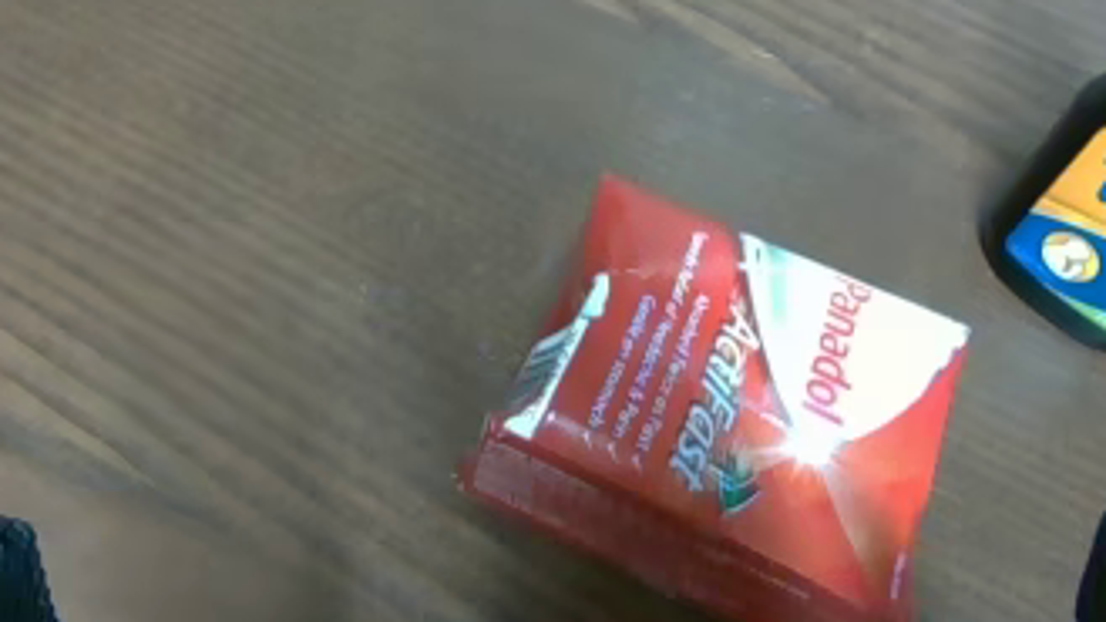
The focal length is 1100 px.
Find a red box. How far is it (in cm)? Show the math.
Location: (714, 432)
Edge pixels: (546, 336), (922, 508)
Size in the image = √((922 − 546)² + (508 − 336)²) = 413 px
Physical size ≈ 7.8 cm
Distance from the camera = focal length × physical size / size in the image = 1100 × 7.8 / 413 = 20.8 cm
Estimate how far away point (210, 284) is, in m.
0.245
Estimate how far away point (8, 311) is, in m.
0.233
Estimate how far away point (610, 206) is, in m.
0.238
